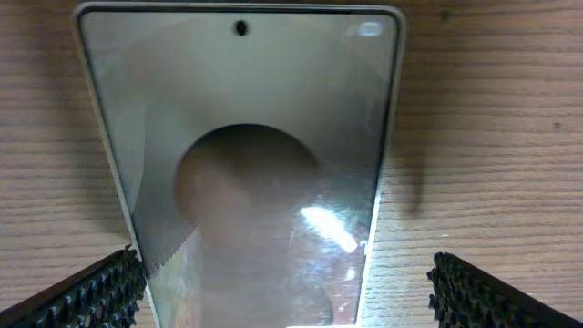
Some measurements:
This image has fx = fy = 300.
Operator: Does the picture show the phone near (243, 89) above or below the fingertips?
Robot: above
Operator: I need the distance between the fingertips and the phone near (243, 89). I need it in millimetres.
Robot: 58
